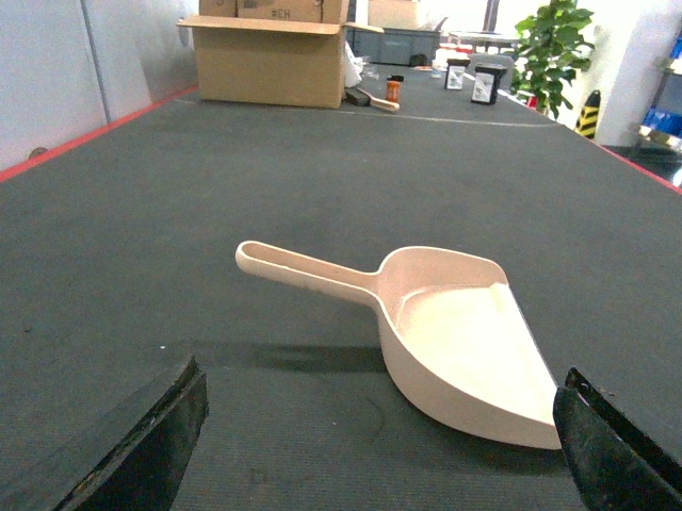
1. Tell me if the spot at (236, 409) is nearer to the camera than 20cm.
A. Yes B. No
B.
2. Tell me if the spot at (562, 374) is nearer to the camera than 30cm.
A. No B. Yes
A.
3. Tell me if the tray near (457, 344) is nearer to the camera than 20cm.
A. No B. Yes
A.
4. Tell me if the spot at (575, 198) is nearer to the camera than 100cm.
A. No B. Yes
B.
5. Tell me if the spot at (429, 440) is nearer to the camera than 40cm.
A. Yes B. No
A.
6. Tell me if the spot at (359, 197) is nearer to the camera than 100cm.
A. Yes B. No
A.
